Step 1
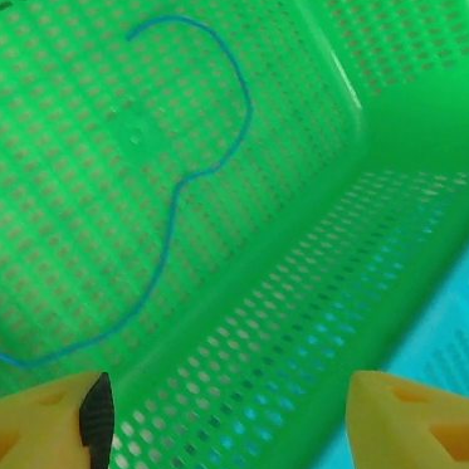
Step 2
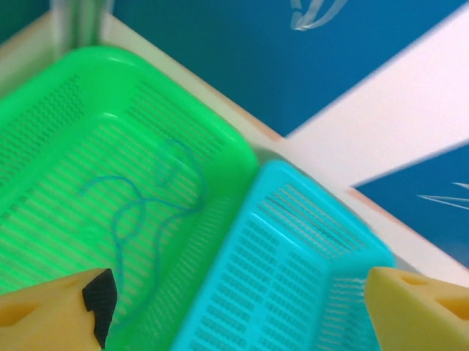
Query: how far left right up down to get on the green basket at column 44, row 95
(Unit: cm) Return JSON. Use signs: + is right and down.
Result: {"right_cm": -19.0, "down_cm": -2.1}
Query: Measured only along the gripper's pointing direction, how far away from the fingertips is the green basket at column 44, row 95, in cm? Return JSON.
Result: {"value_cm": 21.6}
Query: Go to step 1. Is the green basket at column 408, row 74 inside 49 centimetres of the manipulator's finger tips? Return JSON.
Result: {"value": true}
